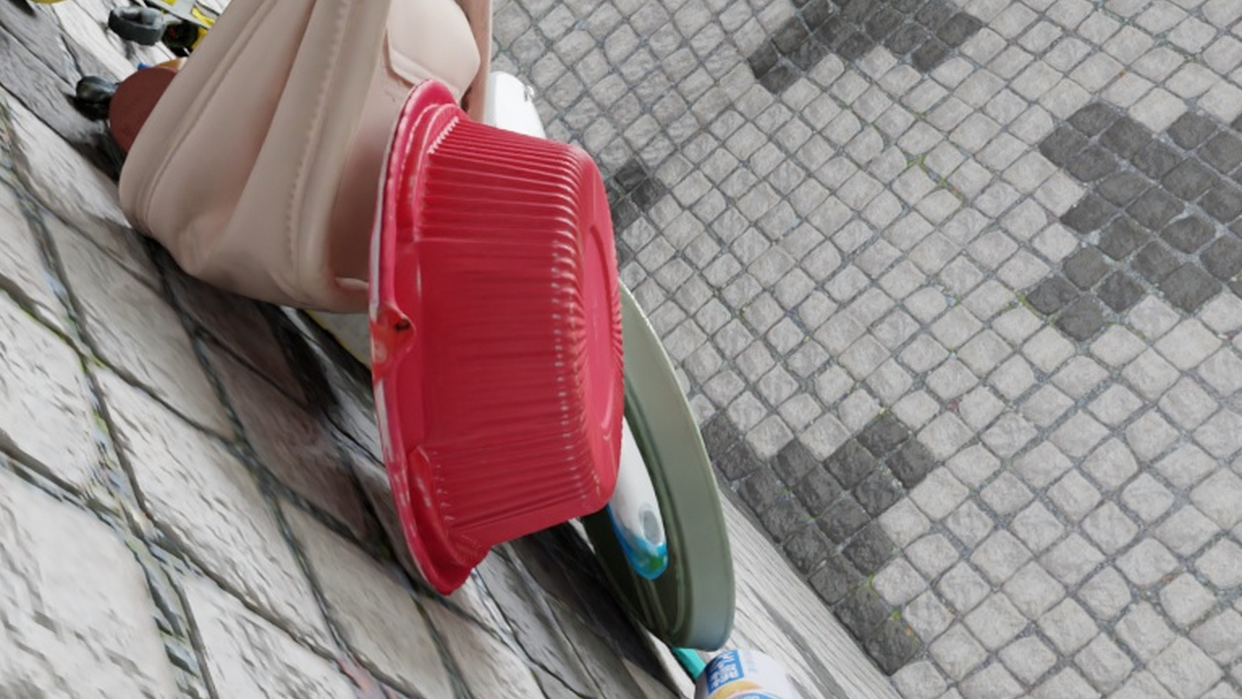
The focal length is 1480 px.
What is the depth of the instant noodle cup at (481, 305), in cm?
55.6
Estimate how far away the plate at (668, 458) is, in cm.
82.1
